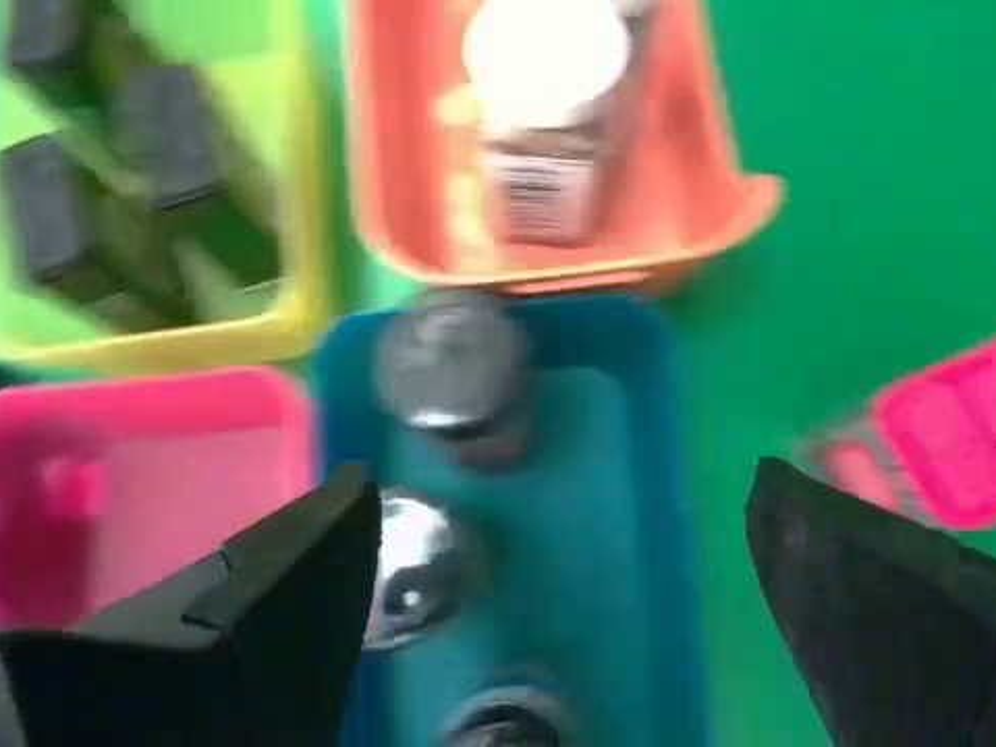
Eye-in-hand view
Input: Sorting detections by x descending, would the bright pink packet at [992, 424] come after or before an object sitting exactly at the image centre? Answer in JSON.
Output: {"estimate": "before"}
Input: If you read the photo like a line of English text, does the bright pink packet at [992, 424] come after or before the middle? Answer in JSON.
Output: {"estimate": "after"}
